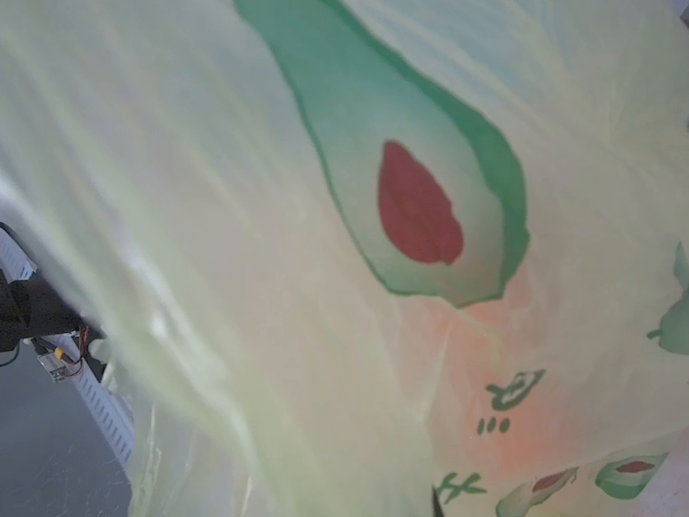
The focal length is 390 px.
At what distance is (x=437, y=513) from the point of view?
6.6 centimetres

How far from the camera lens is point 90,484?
534 millimetres

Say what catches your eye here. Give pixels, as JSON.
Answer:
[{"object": "bag", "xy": [216, 184]}]

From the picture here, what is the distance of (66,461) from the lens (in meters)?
0.558

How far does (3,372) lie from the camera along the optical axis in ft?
2.117

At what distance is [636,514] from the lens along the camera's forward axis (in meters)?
0.231

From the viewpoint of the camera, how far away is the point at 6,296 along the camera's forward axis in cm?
46.1

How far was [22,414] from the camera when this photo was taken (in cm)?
61.4

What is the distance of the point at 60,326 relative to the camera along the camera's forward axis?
1.635 ft
